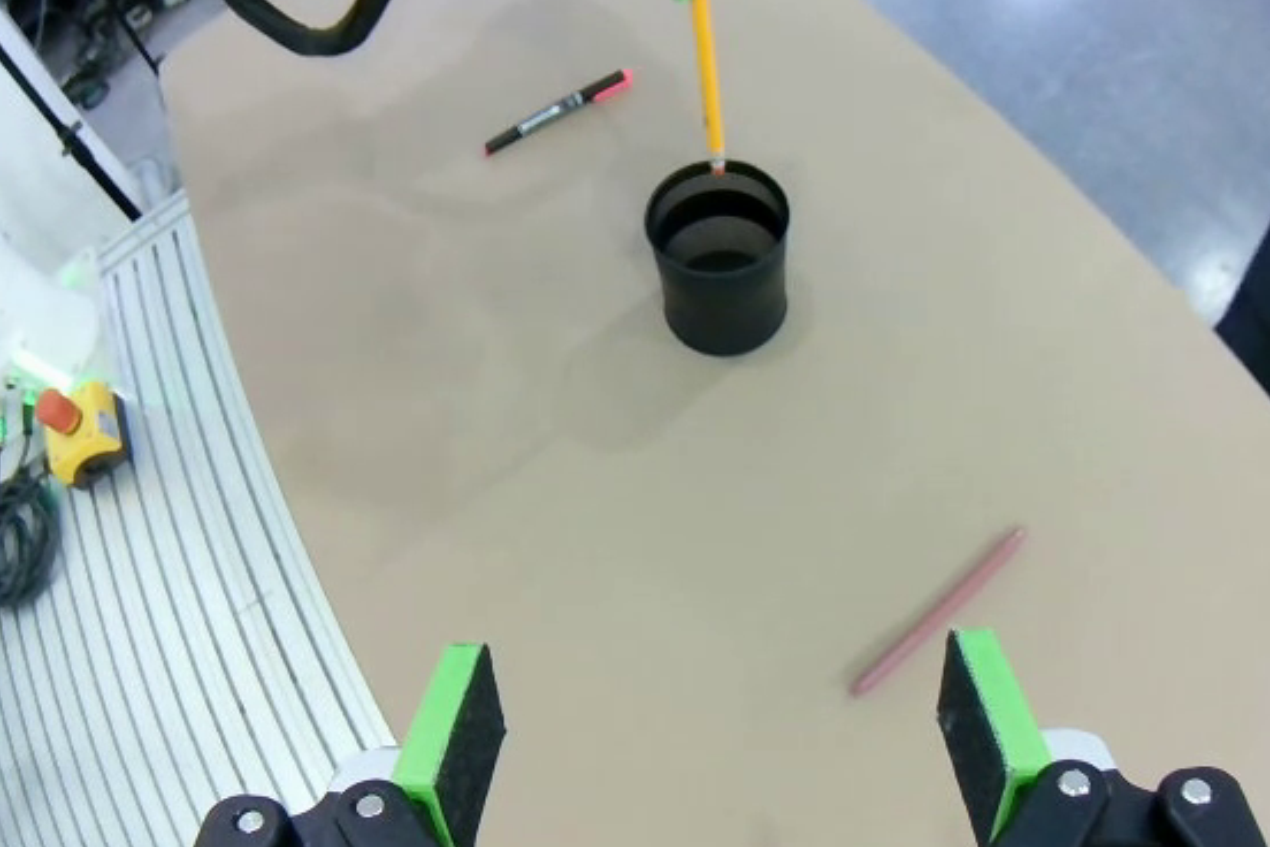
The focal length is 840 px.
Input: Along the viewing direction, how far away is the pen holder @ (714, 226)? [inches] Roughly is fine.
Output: 20 in
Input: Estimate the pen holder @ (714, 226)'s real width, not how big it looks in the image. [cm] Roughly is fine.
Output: 7 cm
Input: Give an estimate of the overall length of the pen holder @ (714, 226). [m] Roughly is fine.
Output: 0.11 m
